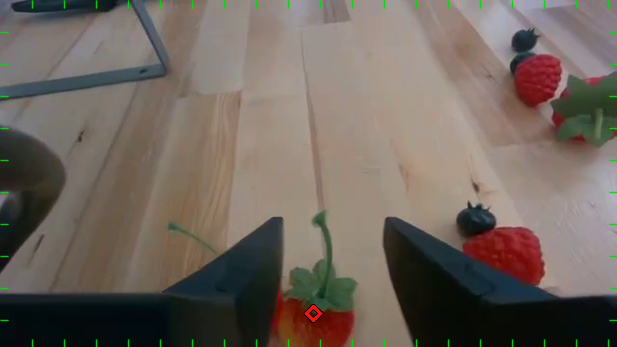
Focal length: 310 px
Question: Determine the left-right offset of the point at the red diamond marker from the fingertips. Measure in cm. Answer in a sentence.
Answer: The left-right offset of the point at the red diamond marker with respect to the end effector is 0.9 cm left.

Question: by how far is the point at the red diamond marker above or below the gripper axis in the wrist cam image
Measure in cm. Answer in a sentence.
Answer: In the eye-in-hand camera, the up/down gap between the gripper's aim and the point at the red diamond marker is 2.7 cm down.

